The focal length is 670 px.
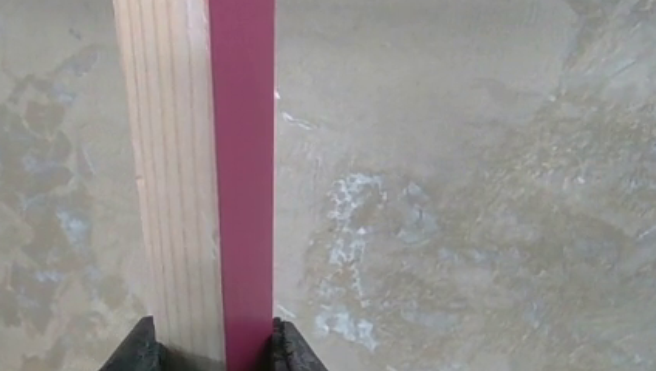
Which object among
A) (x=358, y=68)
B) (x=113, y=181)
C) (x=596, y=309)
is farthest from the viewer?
(x=113, y=181)

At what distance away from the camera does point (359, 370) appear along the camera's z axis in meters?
0.292

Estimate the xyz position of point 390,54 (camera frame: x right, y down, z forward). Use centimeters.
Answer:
(2.4, -5.3, 28.6)

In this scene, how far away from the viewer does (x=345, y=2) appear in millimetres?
293

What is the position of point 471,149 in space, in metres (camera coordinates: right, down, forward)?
(0.055, -0.014, 0.275)

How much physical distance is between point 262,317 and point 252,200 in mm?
23

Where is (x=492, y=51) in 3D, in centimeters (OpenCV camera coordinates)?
(6.2, -5.1, 27.1)

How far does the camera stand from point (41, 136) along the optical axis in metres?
0.358

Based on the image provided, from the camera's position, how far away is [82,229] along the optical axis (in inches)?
13.71

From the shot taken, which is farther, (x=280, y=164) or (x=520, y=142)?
(x=280, y=164)

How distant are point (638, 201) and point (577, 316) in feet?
0.152

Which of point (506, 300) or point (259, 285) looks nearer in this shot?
point (259, 285)

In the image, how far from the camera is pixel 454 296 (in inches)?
10.91

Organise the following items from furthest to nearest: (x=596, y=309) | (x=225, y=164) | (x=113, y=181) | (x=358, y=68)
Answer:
(x=113, y=181)
(x=358, y=68)
(x=596, y=309)
(x=225, y=164)

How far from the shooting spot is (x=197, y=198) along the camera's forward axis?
10.3 centimetres

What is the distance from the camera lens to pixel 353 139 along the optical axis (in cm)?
29.2

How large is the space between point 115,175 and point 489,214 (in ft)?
0.609

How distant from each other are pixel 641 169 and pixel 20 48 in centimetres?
31.2

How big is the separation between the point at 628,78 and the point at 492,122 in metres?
0.047

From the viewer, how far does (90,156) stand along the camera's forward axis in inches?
13.58

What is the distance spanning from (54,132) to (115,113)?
43 millimetres

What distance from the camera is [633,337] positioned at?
0.834ft

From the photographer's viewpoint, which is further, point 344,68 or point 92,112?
point 92,112
